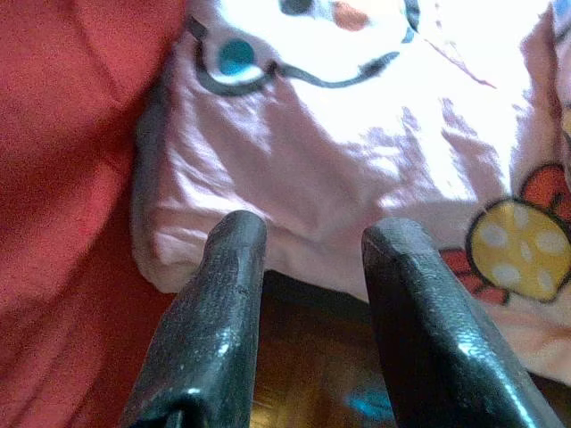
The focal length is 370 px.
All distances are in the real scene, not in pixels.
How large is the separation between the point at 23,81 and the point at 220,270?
0.13m

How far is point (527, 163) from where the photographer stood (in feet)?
0.71

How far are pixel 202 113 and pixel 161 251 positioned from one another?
0.357 feet

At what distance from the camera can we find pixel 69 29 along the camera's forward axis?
0.15 m

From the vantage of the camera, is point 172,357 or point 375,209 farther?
point 375,209

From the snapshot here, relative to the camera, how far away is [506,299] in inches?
9.36

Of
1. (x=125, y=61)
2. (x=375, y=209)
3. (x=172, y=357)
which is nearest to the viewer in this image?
(x=172, y=357)

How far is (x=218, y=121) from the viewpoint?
0.26 meters

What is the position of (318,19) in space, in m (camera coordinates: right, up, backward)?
(0.022, 0.137, -0.258)

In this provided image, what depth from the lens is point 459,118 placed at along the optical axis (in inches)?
8.91

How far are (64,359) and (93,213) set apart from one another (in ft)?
0.47

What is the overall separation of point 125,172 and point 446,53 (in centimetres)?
27.3

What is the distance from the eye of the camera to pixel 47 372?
292 millimetres

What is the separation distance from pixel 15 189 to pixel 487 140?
0.25 meters

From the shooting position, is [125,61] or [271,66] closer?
[125,61]

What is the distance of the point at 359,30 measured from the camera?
255mm

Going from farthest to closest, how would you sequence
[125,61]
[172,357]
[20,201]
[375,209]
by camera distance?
[375,209], [125,61], [20,201], [172,357]

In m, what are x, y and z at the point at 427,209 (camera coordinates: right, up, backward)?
(0.087, 0.002, -0.228)

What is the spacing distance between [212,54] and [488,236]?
0.22 meters

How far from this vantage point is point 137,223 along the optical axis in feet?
1.25

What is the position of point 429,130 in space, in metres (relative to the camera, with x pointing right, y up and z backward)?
(0.088, 0.051, -0.227)

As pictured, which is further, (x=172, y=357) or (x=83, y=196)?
(x=83, y=196)

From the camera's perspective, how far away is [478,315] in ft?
0.20
